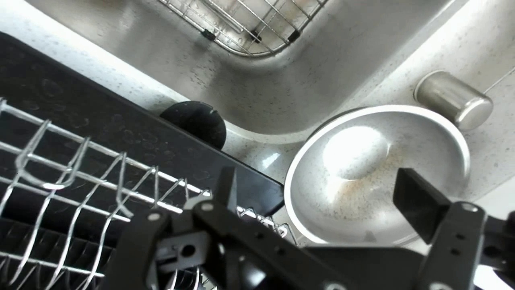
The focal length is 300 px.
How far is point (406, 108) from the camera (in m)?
0.28
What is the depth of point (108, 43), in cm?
29.1
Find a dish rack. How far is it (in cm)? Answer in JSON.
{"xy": [24, 266], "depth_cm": 28.9}
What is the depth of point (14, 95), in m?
0.22
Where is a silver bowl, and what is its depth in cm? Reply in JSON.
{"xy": [383, 138], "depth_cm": 37.1}
